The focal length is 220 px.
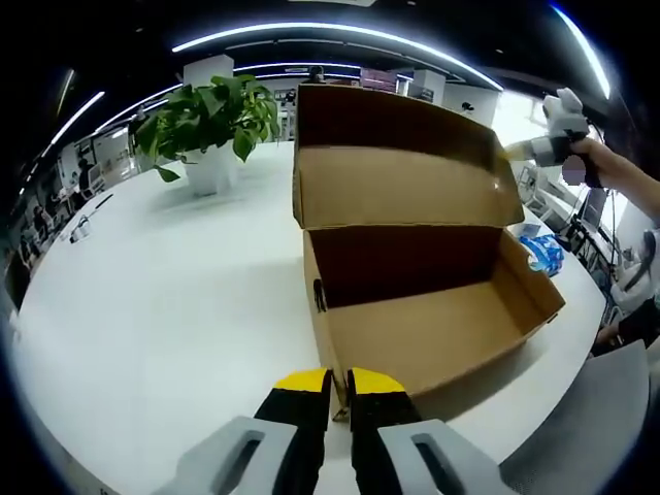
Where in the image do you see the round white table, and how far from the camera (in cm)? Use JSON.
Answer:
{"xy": [166, 310], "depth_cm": 21.2}

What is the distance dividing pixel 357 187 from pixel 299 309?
0.494ft

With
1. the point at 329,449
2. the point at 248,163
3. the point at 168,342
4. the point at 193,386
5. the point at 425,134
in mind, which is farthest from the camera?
the point at 248,163

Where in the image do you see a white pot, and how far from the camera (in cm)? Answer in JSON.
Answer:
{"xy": [210, 173], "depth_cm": 40.1}

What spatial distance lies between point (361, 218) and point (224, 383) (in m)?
0.216

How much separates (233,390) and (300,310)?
11.6 centimetres

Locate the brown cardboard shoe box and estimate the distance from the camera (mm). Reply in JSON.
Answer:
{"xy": [433, 319], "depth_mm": 225}

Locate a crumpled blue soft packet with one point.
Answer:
(545, 253)

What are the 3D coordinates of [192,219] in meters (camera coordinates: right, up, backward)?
(-0.305, 0.101, -0.364)

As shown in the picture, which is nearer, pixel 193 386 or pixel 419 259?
pixel 193 386

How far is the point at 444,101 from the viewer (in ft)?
12.814

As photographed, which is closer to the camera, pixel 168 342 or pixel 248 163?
pixel 168 342

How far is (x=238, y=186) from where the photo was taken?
0.477m

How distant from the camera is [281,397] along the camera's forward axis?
0.075 meters

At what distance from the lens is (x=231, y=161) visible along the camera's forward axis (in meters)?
0.422

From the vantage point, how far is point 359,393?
0.081 metres

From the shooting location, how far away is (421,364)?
187 millimetres

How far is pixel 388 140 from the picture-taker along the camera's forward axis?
0.232 meters

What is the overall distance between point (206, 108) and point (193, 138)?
0.068m

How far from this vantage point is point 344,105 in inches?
7.68

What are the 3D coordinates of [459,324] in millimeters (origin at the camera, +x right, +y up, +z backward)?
(139, -66, -222)
